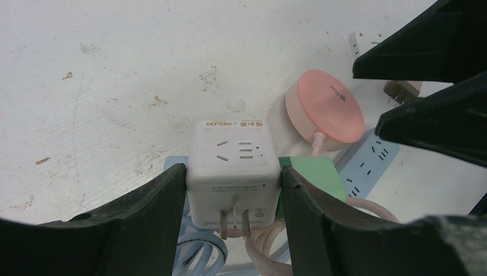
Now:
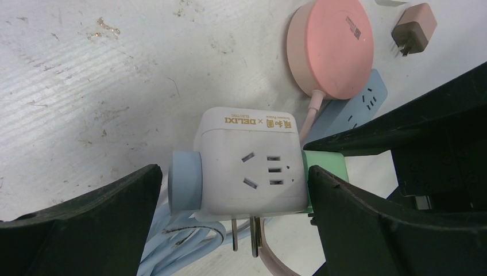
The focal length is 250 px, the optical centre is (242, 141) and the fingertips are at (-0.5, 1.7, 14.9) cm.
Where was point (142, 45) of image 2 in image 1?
[180, 109]
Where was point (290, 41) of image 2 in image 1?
[287, 100]
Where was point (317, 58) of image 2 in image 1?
[311, 106]
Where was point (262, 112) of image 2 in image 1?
[238, 119]
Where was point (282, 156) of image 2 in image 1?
[253, 141]
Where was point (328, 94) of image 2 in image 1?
[327, 134]
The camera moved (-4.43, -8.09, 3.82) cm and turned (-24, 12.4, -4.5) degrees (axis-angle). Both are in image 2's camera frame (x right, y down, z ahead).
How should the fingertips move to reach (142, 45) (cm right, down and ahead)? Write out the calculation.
Match in image 1: (180, 109)
Lens distortion: small
Corrected for the turn = (180, 109) rotated by (24, -12.4, 4.5) degrees = (109, -30)
Parallax in y = -30 - 45 = -75 px
Pixels from centre = -30 - 141 = -171 px
Depth = (focal length * move down - pixels from centre * move ahead) / parallax = (250 * (-8.09) - (-171) * 3.82) / (-75) = (-2022.5 - (-653.22)) / (-75) = -1369.28 / (-75) = 18.3 cm
Right of the camera = (x - centre x) * depth / focal length = (142 - 242) * 18.3 / 250 = -7.3 cm
Down from the camera = (y - centre y) * depth / focal length = (45 - 141) * 18.3 / 250 = -7.0 cm
Offset = (right, down, depth) - fingertips = (-7.3, -7.0, 18.3) - (-0.5, 1.7, 14.9) = (-6.8, -8.7, 3.4) cm
If I closed now, would that point be between the fingertips? no
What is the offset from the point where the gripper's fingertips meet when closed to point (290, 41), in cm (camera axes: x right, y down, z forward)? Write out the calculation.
Match in image 1: (287, 100)
Lens distortion: small
Corrected for the turn = (287, 100) rotated by (24, -12.4, 4.5) degrees = (243, -19)
Parallax in y = -19 - 41 = -60 px
Pixels from centre = -19 - 141 = -160 px
Depth = (focal length * move down - pixels from centre * move ahead) / parallax = (250 * (-8.09) - (-160) * 3.82) / (-60) = (-2022.5 - (-611.2)) / (-60) = -1411.3 / (-60) = 23.5 cm
Right of the camera = (x - centre x) * depth / focal length = (290 - 242) * 23.5 / 250 = 4.5 cm
Down from the camera = (y - centre y) * depth / focal length = (41 - 141) * 23.5 / 250 = -9.4 cm
Offset = (right, down, depth) - fingertips = (4.5, -9.4, 23.5) - (-0.5, 1.7, 14.9) = (5.0, -11.1, 8.6) cm
If I closed now, would that point be between the fingertips? no
